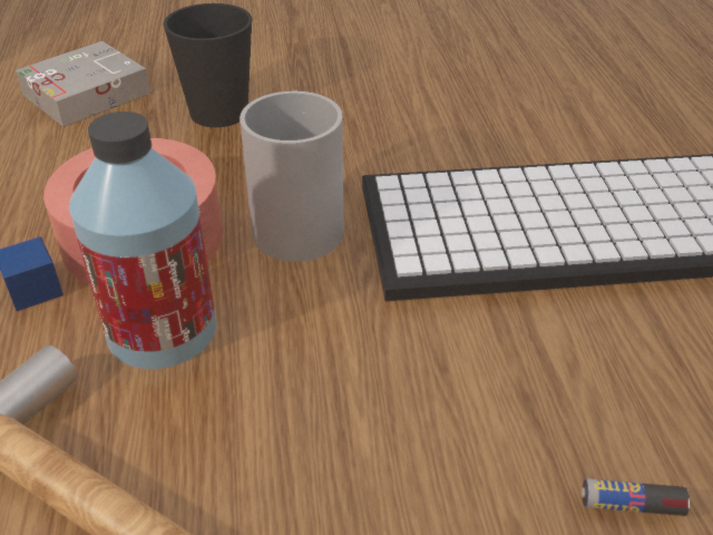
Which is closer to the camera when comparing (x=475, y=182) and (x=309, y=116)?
(x=309, y=116)

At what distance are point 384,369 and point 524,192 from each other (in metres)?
0.191

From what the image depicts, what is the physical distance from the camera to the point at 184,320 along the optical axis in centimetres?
46.9

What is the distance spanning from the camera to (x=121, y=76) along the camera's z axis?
2.326 ft

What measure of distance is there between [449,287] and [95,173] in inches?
9.05

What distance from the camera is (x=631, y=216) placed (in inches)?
22.47

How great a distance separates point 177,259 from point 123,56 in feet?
1.213

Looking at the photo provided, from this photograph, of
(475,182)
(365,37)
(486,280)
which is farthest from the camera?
(365,37)

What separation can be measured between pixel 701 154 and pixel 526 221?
0.654 ft

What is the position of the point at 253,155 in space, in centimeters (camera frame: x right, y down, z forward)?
(-6.5, -7.1, 51.4)

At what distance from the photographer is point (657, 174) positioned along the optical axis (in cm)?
61.1

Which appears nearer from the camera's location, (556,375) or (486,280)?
(556,375)

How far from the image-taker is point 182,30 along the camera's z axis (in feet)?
2.231

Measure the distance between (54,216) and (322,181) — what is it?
0.173 meters

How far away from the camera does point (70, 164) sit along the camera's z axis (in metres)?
0.564

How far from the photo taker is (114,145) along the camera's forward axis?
0.404 metres

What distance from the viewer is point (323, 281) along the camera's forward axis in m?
0.544

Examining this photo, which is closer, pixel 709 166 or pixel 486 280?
pixel 486 280

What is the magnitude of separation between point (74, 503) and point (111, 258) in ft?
0.409

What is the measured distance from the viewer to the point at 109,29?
33.12 inches

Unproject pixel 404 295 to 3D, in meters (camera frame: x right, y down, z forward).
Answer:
(0.031, 0.018, 0.525)

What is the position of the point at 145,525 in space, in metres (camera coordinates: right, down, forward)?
(-0.098, 0.120, 0.376)

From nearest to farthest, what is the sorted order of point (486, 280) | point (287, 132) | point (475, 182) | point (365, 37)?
point (486, 280)
point (287, 132)
point (475, 182)
point (365, 37)
